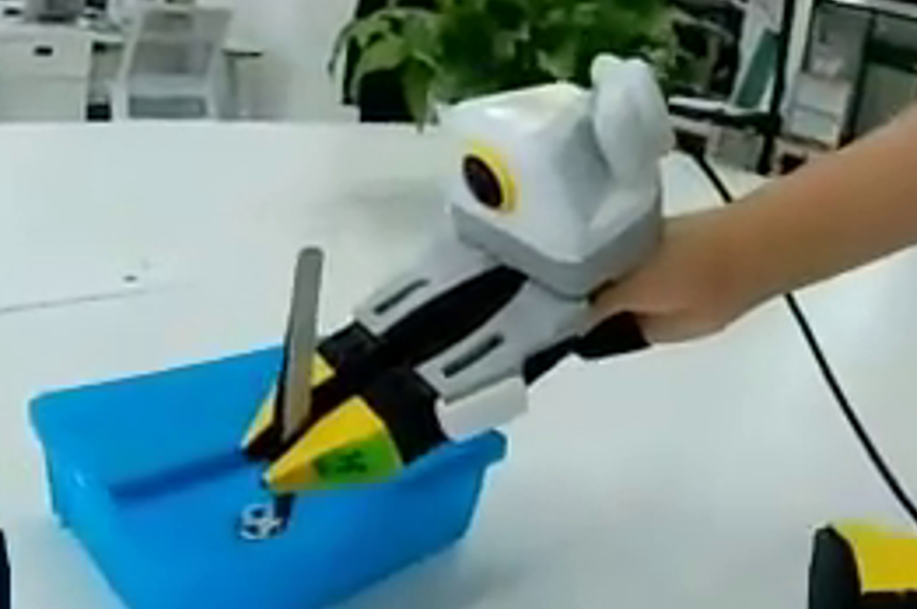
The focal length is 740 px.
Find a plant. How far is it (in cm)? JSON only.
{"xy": [502, 26], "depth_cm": 76.6}
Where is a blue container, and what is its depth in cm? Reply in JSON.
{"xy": [152, 481], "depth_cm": 30.1}
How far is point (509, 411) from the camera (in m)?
0.256
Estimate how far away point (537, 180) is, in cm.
24.9
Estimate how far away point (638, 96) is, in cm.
24.3
